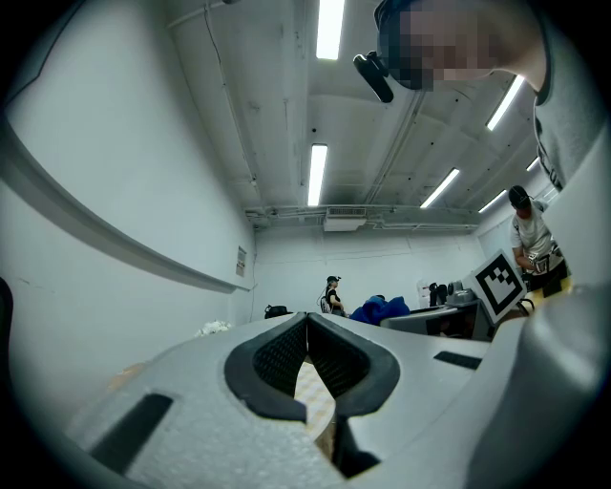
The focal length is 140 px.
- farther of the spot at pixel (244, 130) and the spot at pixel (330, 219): spot at pixel (330, 219)
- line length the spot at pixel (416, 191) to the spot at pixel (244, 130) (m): 4.3
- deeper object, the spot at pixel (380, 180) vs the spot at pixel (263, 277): spot at pixel (263, 277)
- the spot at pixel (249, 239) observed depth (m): 3.2
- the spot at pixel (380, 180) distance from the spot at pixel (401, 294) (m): 2.8
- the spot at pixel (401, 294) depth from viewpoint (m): 3.2
